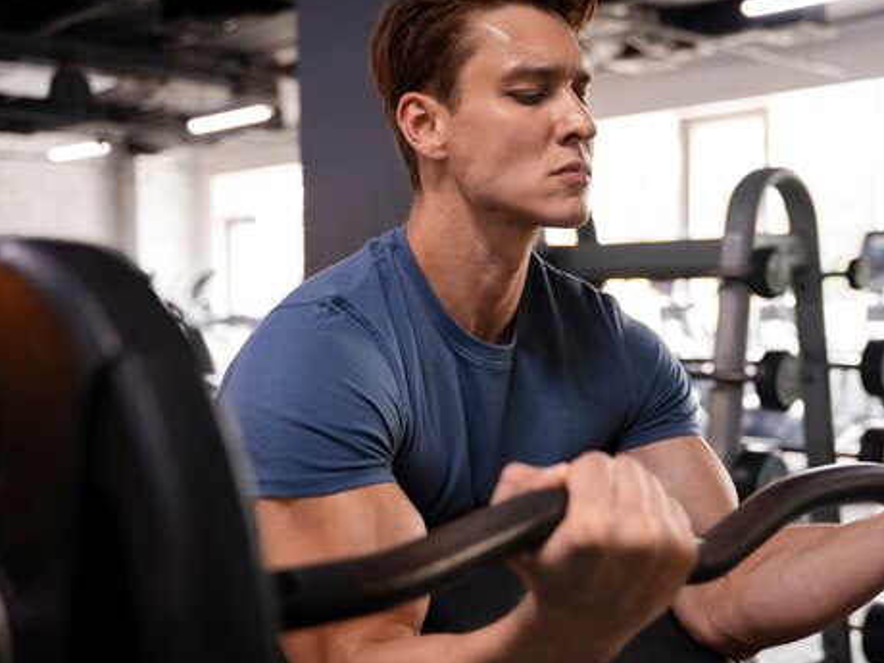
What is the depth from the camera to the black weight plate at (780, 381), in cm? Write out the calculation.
Edges: (777, 350), (777, 411)
Actual size across the line of sight ≈ 16.6 cm
Size in pixels = 411 − 350 = 61 px
Focal length ≈ 1110 px
Depth = focal length × actual size / size in pixels = 1110 × 16.6 / 61 = 302.1 cm
